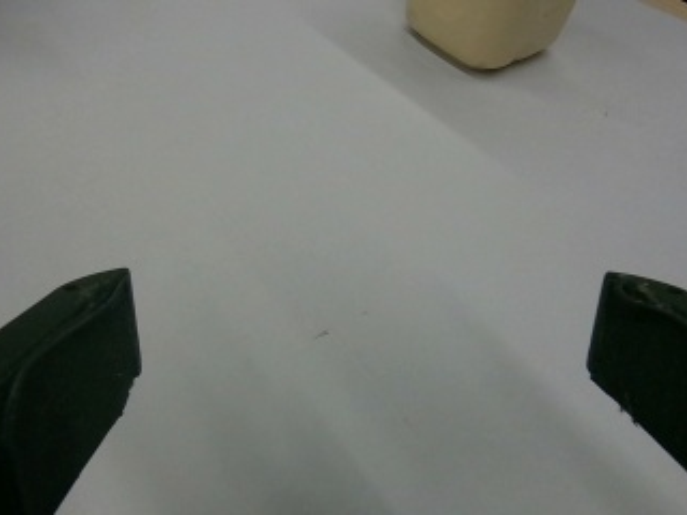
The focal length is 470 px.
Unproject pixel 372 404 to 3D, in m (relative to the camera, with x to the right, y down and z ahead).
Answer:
(0.010, 0.051, 0.162)

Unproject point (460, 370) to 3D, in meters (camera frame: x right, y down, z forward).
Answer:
(0.043, 0.041, 0.172)

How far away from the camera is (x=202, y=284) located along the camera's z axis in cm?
18.4

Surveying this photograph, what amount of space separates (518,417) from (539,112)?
183 millimetres

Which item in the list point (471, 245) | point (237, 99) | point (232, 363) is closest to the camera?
point (232, 363)

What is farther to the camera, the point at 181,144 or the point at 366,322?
the point at 181,144

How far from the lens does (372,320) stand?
7.12 inches

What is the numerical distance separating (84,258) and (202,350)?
0.066m

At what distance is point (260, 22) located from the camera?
1.012ft

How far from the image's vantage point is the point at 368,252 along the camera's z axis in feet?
0.658

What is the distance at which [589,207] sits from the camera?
0.229 meters

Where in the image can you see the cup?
(490, 28)

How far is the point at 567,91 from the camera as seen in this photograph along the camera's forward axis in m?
0.288

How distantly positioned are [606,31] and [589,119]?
0.116 metres

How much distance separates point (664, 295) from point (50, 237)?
209 millimetres

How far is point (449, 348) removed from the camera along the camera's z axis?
0.177 m

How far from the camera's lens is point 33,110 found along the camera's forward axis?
23.6 centimetres

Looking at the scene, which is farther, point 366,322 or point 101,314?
point 366,322
